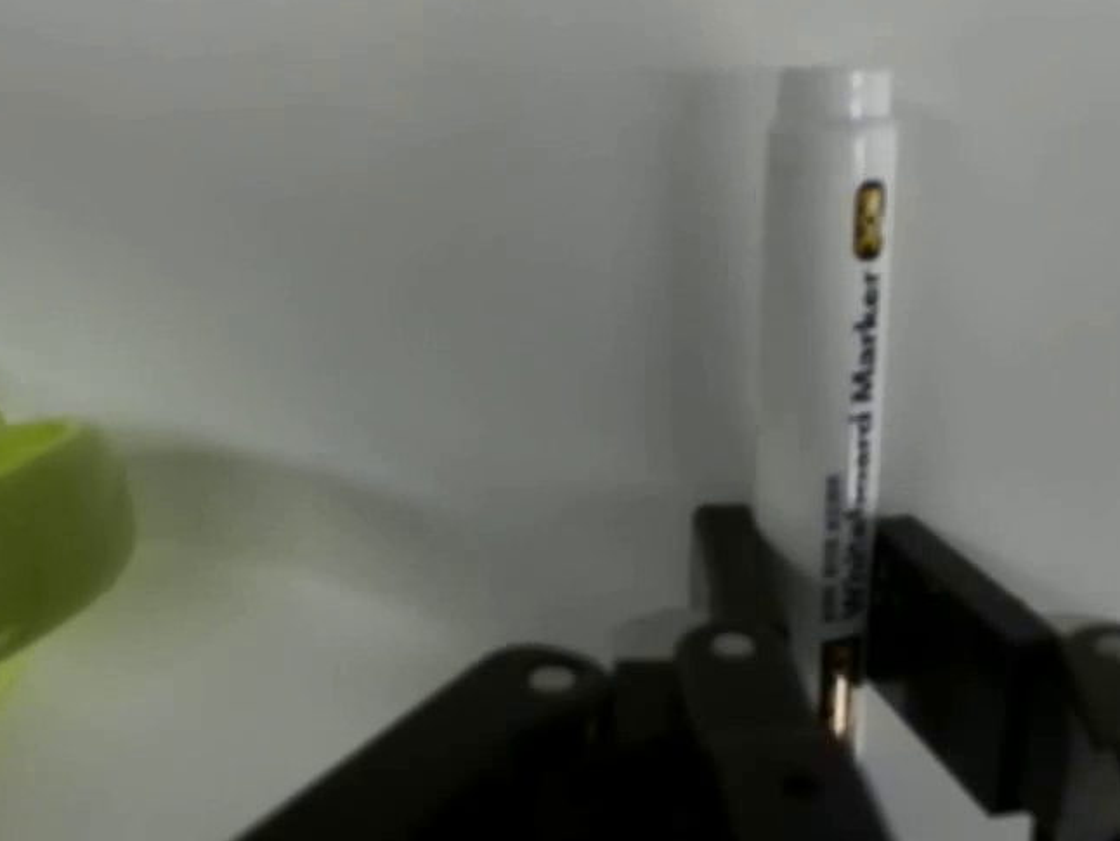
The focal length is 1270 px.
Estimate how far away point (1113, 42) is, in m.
0.152
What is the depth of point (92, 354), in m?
0.181
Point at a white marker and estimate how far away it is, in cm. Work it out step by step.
Position in the image: (833, 141)
Edge pixels: (810, 668), (835, 69)
Size in the image = sqrt((835 - 810)**2 + (668 - 69)**2) = 600 px
Real size ~ 7.2 cm
Depth = focal length * real size / size in the image = 1270 * 7.2 / 600 = 15.2 cm
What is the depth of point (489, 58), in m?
0.162
